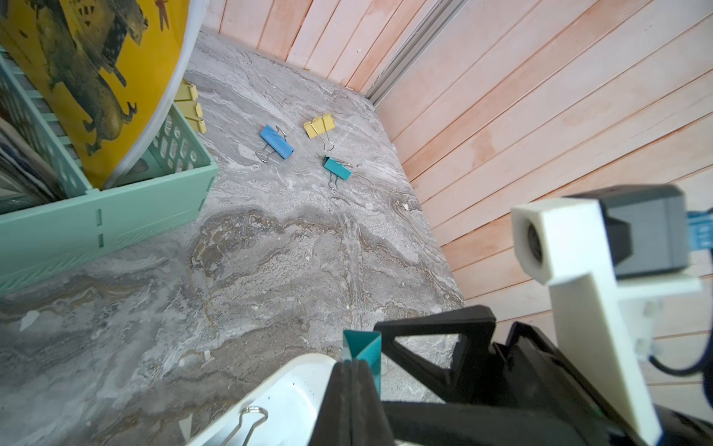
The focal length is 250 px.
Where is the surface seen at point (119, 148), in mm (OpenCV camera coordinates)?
(-187, -61, 202)

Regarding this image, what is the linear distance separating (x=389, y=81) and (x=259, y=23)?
35.1 cm

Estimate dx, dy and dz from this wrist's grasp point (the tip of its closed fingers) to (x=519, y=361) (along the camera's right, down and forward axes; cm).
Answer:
(8.8, 1.4, 3.4)

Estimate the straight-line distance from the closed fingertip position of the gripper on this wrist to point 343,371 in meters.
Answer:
0.013

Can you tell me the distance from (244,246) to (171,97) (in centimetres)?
15.6

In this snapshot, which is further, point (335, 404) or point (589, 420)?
point (589, 420)

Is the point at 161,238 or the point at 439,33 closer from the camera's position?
the point at 161,238

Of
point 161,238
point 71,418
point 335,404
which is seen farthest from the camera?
point 161,238

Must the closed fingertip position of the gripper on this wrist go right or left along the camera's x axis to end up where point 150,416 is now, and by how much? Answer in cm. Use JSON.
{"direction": "left", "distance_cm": 15.3}

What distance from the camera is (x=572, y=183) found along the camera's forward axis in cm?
47.3

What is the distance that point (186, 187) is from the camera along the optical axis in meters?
0.203

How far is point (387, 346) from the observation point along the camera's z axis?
17.0 centimetres

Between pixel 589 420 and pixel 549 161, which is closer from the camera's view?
pixel 589 420

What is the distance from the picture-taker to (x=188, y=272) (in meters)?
0.244

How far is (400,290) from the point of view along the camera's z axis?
440mm

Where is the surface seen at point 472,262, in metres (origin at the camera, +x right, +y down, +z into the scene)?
(0.301, 0.079, 0.613)

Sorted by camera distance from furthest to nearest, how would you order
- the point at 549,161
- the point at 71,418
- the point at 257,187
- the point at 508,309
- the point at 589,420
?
1. the point at 508,309
2. the point at 549,161
3. the point at 257,187
4. the point at 71,418
5. the point at 589,420

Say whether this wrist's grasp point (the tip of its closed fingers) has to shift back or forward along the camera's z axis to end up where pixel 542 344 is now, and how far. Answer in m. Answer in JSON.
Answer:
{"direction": "forward", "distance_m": 0.048}

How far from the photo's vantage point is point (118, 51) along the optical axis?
0.578 feet

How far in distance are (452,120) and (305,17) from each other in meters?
0.379

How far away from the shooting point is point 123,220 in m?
0.186

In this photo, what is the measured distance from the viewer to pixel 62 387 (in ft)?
0.556

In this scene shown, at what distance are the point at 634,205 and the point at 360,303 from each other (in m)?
0.315

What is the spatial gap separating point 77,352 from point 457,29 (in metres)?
0.772

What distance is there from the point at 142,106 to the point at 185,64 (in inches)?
2.03

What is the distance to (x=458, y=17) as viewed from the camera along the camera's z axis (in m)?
0.558

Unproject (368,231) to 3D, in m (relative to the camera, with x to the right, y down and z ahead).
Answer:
(0.032, 0.006, 0.450)
